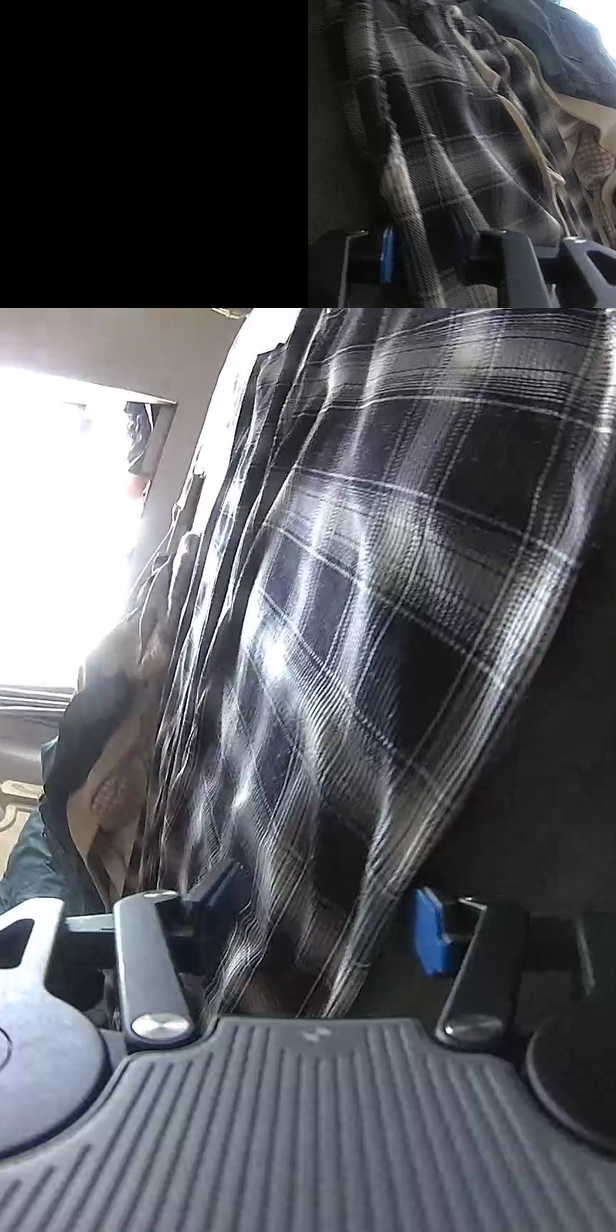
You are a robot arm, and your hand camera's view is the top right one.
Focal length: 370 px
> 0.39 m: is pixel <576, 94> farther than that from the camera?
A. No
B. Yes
B.
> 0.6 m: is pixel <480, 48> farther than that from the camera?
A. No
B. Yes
A.
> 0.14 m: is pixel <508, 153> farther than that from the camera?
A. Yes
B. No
A.
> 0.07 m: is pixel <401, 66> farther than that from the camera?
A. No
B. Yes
B.
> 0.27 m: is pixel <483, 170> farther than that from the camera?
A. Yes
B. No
B.
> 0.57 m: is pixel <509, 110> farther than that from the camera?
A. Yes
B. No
B.
